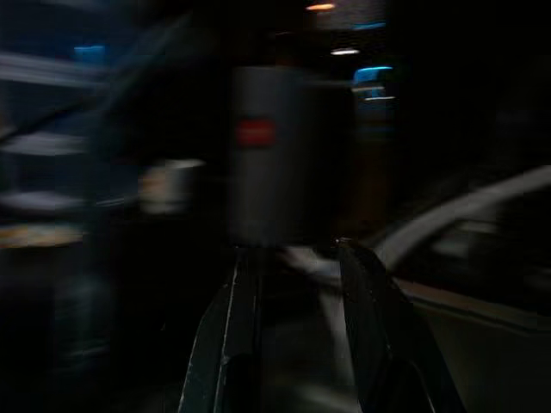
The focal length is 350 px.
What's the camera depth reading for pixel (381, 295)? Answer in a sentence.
In this image, the depth of pixel (381, 295) is roughly 80 millimetres.

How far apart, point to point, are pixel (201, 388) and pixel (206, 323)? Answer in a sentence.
The actual distance between pixel (201, 388) and pixel (206, 323) is close to 14 millimetres.

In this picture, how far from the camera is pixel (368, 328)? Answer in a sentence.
Looking through the camera, pixel (368, 328) is about 78 millimetres away.

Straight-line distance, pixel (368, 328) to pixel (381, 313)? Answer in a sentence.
The vector from pixel (368, 328) to pixel (381, 313) has a length of 6 millimetres.

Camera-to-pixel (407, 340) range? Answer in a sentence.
Pixel (407, 340) sits 70 millimetres from the camera.

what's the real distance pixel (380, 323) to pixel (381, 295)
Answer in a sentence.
Between pixel (380, 323) and pixel (381, 295), the distance is 9 millimetres.

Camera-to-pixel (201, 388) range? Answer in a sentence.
The depth of pixel (201, 388) is 62 millimetres.

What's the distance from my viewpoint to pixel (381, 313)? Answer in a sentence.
Pixel (381, 313) is at a depth of 75 millimetres.

